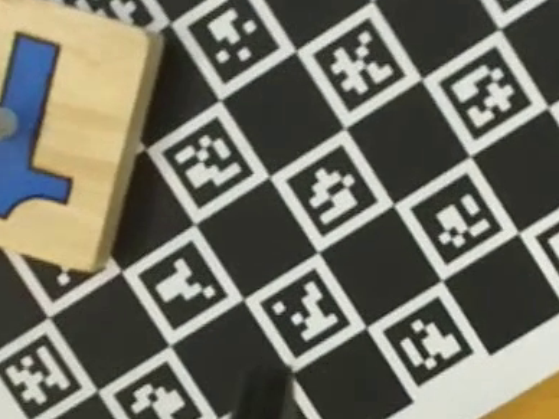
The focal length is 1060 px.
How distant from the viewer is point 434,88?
0.231 metres

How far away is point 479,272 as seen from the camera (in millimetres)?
231

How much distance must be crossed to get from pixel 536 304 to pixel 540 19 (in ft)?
0.205

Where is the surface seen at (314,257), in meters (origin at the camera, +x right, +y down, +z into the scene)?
(0.008, 0.011, 0.236)

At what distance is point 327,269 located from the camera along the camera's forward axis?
0.236 metres

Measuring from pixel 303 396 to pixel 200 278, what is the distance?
0.035 m

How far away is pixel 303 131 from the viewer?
23.5 centimetres

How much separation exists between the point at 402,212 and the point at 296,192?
0.079 feet

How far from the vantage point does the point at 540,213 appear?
0.229 meters

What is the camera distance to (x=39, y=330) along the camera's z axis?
0.804ft

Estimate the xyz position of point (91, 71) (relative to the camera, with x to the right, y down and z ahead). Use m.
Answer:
(-0.038, -0.028, 0.225)

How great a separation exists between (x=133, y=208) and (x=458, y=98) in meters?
0.076

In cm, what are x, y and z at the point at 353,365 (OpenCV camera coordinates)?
(1.7, 3.5, 23.6)

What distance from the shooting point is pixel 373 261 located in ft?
0.768

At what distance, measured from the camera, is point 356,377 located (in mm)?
236

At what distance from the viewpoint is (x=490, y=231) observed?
23.0 cm
